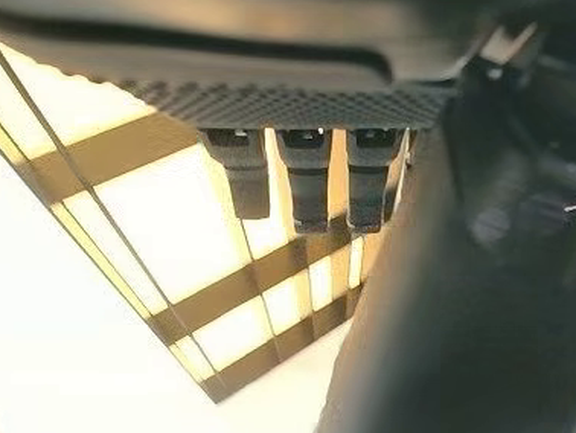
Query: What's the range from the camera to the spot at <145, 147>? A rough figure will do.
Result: 36in
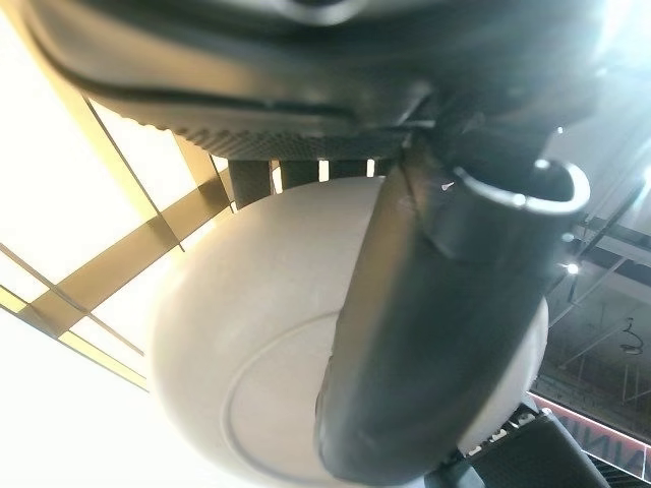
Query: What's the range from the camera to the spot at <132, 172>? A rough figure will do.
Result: 27in
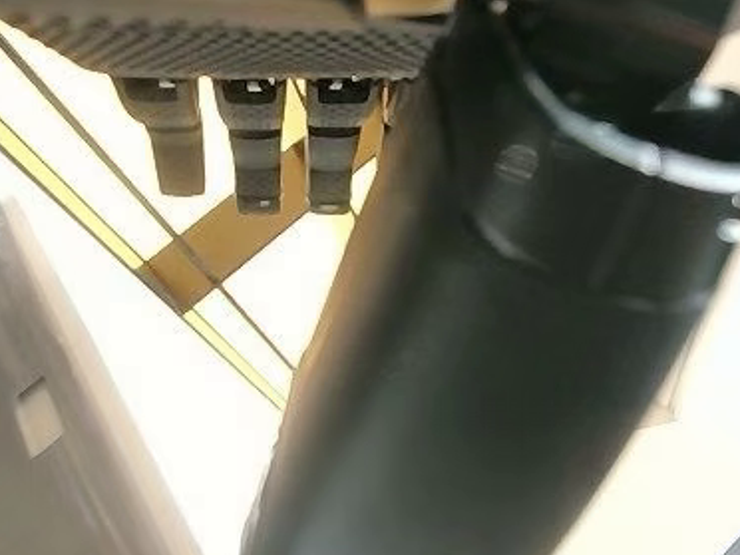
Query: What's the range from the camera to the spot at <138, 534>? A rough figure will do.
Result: 12in
